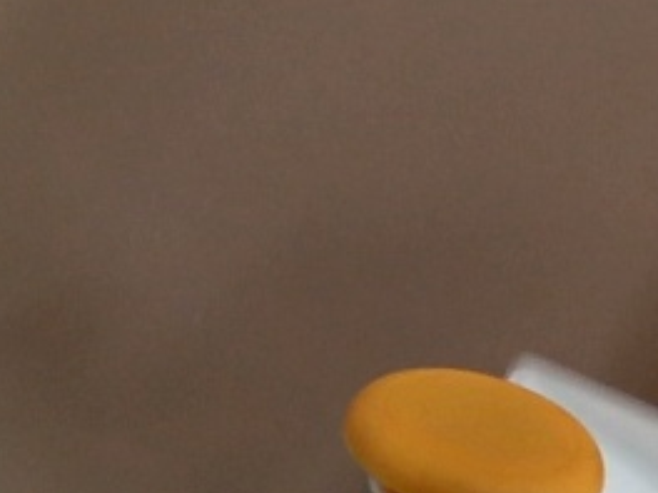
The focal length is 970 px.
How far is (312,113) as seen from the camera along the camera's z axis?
1.481ft

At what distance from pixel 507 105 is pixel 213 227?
5.93 inches

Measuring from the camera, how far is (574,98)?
0.429m

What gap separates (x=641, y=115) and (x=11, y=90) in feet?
0.949

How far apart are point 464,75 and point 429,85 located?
0.016m

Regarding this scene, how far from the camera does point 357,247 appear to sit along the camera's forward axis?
0.465 m

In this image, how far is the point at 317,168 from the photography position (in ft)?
1.501

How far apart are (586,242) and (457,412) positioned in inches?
12.53

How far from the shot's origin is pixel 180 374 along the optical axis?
0.496 m

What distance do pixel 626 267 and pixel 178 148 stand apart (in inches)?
8.58

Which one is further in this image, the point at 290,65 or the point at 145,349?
the point at 145,349

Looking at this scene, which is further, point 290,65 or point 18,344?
point 18,344

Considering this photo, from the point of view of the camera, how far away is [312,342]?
0.481 metres

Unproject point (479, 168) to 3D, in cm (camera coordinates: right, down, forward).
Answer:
(7.0, -3.6, 44.5)

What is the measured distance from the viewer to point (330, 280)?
471 mm

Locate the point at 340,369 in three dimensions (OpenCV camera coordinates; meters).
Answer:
(0.007, 0.062, 0.482)

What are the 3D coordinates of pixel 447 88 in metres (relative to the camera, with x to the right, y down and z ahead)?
(0.054, -0.072, 0.438)

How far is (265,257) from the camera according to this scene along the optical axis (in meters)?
0.473

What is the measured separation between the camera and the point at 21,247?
49.2 cm
